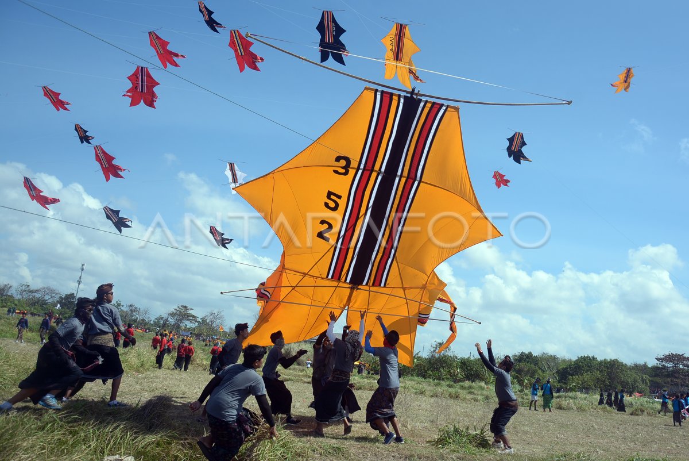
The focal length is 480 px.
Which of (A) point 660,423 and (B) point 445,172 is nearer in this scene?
(B) point 445,172

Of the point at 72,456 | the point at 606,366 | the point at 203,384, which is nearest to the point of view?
the point at 72,456

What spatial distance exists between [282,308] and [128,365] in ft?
20.6

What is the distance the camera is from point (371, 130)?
9.59 metres

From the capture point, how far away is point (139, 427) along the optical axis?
6.03 meters

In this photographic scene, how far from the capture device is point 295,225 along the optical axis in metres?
10.6

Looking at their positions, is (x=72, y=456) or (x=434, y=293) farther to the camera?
(x=434, y=293)

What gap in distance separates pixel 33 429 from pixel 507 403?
271 inches

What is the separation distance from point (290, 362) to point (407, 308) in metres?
4.14

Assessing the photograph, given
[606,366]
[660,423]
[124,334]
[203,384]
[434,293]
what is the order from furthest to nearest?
[606,366] → [660,423] → [203,384] → [434,293] → [124,334]

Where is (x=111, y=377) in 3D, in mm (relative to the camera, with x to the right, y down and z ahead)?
(-3497, 2198, 7227)

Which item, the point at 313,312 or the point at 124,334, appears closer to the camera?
the point at 124,334

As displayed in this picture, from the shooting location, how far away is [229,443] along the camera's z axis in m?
5.04

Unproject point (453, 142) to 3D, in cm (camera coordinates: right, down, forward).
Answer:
(220, -176, 969)

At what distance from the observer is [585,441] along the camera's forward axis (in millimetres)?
11328

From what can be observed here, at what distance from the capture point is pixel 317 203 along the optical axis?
1040 centimetres

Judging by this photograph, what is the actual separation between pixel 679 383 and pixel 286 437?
3002 inches

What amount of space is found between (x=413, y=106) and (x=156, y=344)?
1867 cm

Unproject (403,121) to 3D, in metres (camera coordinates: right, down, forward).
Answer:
(1.16, -2.15, 9.52)

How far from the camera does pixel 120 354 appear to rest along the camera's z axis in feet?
53.3

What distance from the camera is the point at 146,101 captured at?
9.89 m

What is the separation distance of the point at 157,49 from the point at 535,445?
11.1m

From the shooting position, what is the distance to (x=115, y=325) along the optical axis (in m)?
7.32
